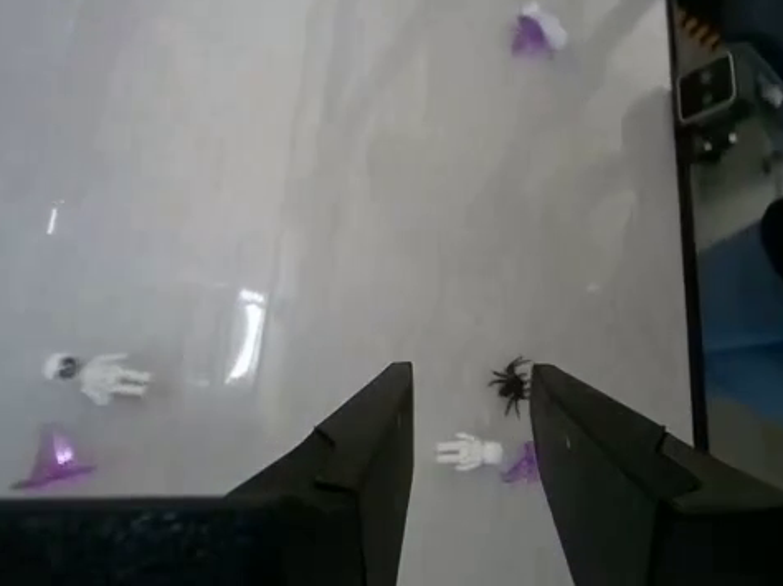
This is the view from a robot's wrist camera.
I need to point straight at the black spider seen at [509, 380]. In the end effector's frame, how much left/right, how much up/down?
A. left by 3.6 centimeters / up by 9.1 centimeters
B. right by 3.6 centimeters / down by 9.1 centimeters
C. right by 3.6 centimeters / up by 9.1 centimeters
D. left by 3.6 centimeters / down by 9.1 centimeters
B
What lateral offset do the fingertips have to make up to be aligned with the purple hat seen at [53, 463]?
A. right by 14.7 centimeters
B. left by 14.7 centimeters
B
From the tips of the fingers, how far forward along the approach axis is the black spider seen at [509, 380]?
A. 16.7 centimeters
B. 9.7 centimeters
A
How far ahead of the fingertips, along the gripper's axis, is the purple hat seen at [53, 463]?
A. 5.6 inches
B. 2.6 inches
B
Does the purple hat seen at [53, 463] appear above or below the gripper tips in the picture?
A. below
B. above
A
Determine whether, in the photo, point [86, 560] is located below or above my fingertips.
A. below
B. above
A
